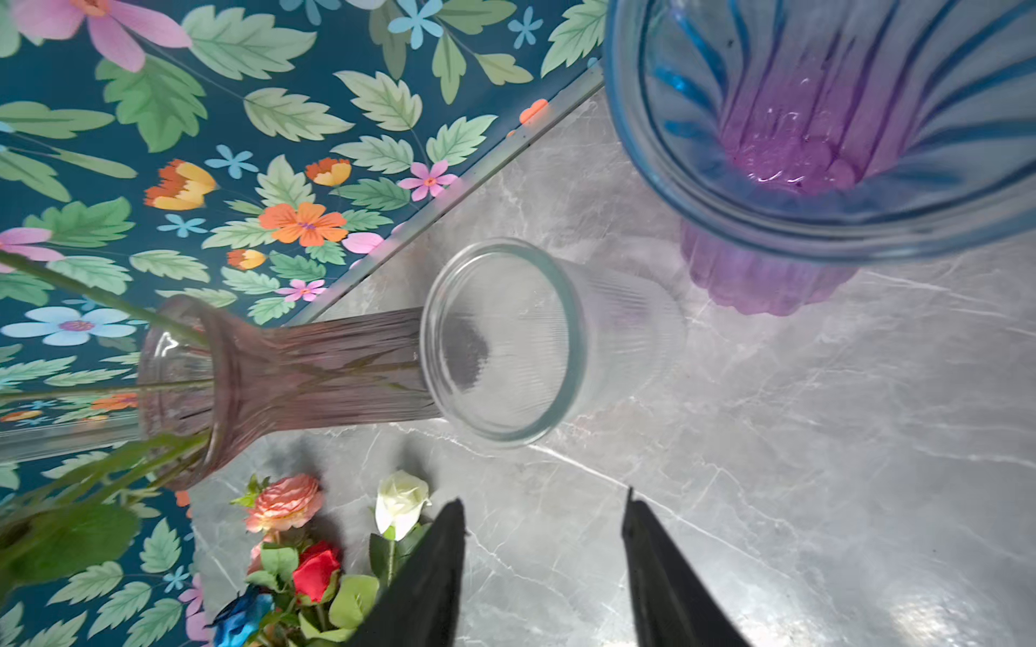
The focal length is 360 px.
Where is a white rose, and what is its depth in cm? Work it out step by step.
Pixel: (401, 490)
Edges: (377, 495), (419, 516)
Span in the image = sqrt((419 - 377)**2 + (516 - 495)**2) = 47 px
Actual span ~ 4.6 cm
Distance = focal length * actual span / span in the image = 360 * 4.6 / 47 = 35.2 cm
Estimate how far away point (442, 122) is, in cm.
34.0
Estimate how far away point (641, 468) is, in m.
0.293
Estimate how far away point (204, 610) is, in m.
0.579
